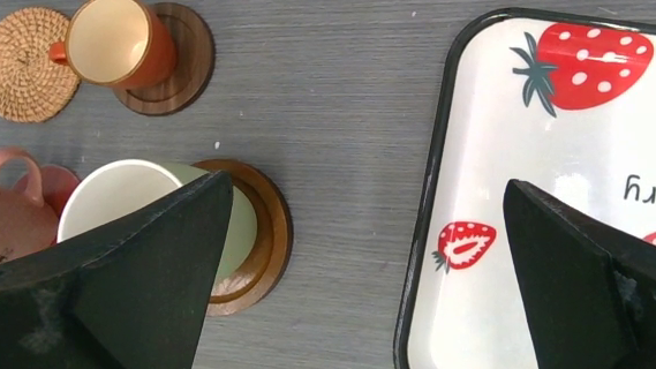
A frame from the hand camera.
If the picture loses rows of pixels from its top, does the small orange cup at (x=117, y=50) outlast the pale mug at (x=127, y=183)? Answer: No.
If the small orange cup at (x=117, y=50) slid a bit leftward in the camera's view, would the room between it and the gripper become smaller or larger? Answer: Larger.
